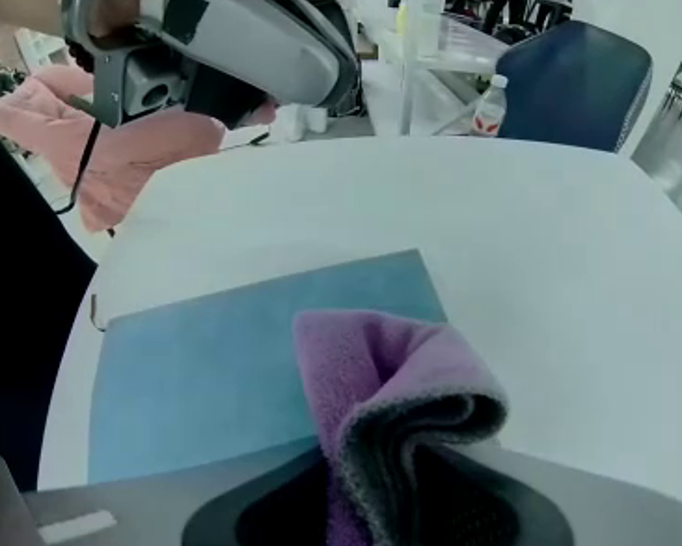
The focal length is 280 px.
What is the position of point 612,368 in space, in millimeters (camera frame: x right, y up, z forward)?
(162, -55, 117)

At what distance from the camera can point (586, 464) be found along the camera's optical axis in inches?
3.56

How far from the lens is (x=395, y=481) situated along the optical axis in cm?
7.9

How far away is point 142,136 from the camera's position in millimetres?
724

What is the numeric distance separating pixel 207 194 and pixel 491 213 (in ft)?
0.812

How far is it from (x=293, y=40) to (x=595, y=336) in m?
0.221

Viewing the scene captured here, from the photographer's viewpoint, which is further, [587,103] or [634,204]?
[587,103]

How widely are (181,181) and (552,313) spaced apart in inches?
13.50

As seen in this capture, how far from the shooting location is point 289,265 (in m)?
0.188

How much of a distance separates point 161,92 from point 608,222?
361 mm

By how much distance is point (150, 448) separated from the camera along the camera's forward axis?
0.120m

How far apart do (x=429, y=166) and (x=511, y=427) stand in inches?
8.83

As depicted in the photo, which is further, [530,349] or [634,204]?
[634,204]

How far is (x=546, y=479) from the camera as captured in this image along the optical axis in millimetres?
48

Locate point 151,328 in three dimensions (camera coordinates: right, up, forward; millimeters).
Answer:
(-122, -34, 165)

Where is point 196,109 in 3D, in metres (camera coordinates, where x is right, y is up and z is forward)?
(-0.098, 0.109, 0.169)

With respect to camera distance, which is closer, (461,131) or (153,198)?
(153,198)

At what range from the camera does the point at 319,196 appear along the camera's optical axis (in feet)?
0.757

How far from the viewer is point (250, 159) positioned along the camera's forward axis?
0.281 metres

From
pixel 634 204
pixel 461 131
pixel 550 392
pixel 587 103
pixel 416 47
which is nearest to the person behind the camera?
pixel 550 392

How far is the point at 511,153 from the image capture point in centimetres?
26.0

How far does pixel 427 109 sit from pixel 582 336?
1.801 metres

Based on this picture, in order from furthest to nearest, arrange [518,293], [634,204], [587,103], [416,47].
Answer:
[416,47] > [587,103] > [634,204] > [518,293]
